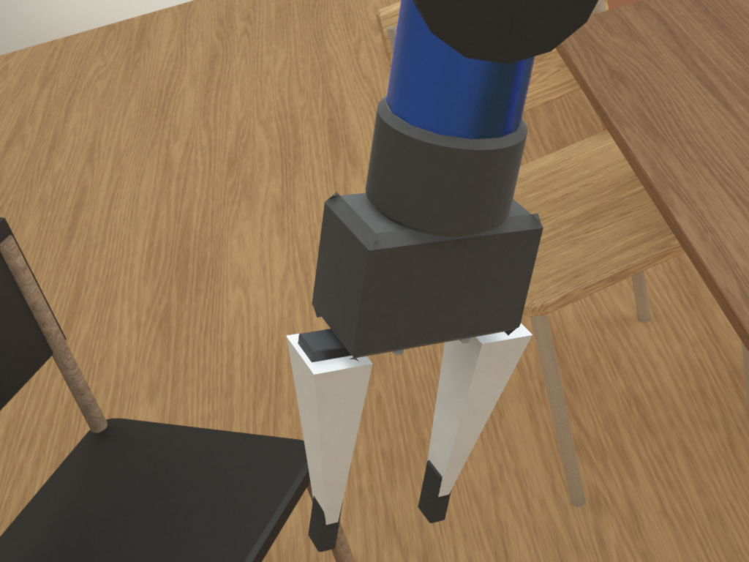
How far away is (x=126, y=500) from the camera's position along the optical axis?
1.619m

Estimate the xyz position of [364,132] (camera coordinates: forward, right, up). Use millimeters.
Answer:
(3504, -31, 467)

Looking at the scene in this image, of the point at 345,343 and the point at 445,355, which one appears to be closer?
the point at 345,343

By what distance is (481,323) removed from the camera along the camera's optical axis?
49.1 centimetres

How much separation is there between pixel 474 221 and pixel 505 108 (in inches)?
1.84

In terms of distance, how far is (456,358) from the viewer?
52.9cm

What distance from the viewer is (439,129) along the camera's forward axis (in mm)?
426

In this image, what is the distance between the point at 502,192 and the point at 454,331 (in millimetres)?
72

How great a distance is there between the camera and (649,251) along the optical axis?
70.79 inches

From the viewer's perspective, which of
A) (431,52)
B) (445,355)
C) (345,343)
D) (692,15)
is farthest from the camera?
(692,15)

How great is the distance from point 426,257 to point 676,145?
1.045 meters

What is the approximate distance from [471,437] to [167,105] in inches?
146.47

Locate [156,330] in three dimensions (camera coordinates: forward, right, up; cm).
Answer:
(285.4, -55.6, -12.6)

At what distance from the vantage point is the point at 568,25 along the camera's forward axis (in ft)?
1.304

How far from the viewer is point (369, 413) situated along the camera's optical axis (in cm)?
236.9

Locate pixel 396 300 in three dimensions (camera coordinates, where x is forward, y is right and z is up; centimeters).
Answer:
(46.0, 0.9, -0.8)

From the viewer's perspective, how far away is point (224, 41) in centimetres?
452.6

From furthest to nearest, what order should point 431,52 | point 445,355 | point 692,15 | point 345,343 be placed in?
point 692,15, point 445,355, point 345,343, point 431,52

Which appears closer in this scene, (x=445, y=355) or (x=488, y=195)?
(x=488, y=195)

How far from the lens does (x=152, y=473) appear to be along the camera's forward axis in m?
1.653

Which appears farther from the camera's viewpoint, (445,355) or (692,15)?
(692,15)

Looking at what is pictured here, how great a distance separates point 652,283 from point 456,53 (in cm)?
216.6

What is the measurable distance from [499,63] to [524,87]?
0.021m
